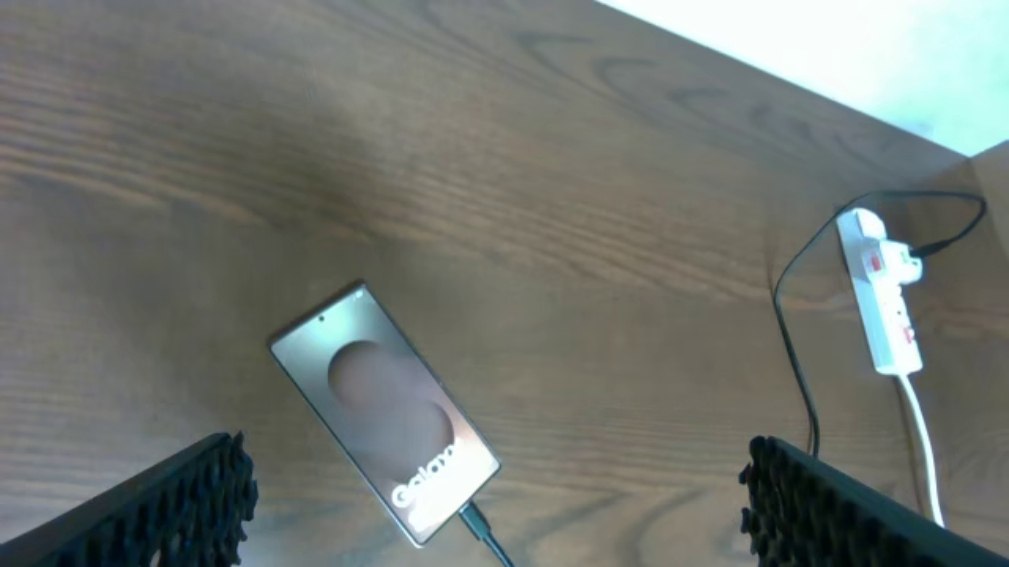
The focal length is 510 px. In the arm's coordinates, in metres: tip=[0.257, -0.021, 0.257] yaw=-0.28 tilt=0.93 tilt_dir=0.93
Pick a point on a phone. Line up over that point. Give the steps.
Phone: at (412, 441)
Spot straight below the gripper: (326, 483)
Gap right in the picture ≈ 0.052 m
Gap up in the picture ≈ 0.028 m
Picture right, in the arm's axes = (cos(yaw), sin(yaw)) = (cos(-0.28), sin(-0.28)) = (0.961, -0.276)
Picture up, in the arm's axes = (-sin(yaw), cos(yaw)) = (0.276, 0.961)
Move = gap right * picture right + gap up * picture up = 0.052 * (0.961, -0.276) + 0.028 * (0.276, 0.961) = (0.058, 0.013) m
Target = tip + move = (0.257, -0.021) + (0.058, 0.013) = (0.315, -0.008) m
Length of the move = sqrt(0.058^2 + 0.013^2) = 0.059 m
Lined up before the move (within 0.02 m)? 0.059 >= 0.02, so no
